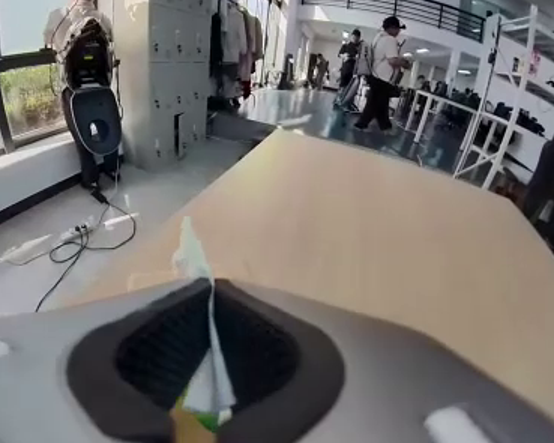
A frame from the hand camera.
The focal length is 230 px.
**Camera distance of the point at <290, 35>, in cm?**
Close to 433.4 centimetres.

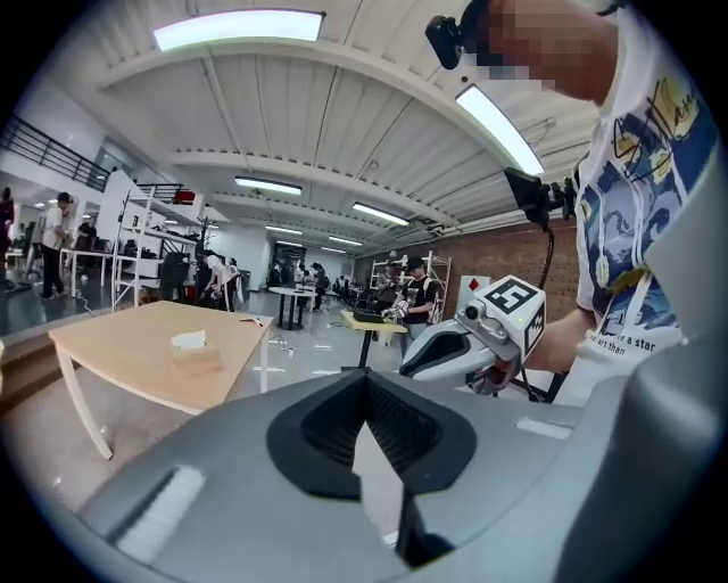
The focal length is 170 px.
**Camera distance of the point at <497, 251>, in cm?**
Close to 253.6 centimetres.

